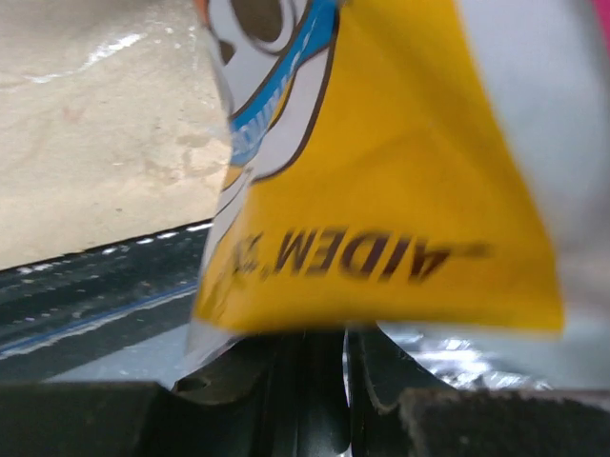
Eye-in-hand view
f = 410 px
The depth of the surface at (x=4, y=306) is 0.235 m.
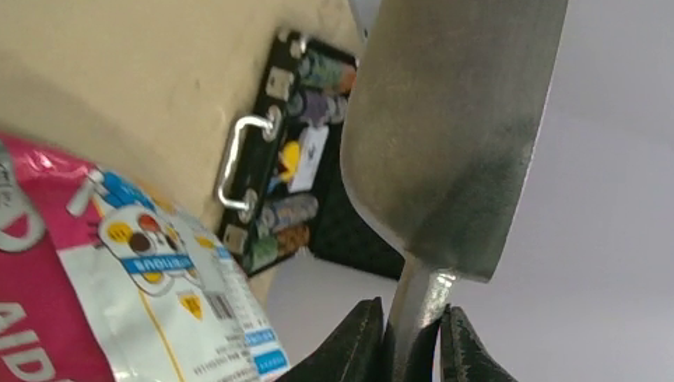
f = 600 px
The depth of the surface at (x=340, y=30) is 0.846 m.
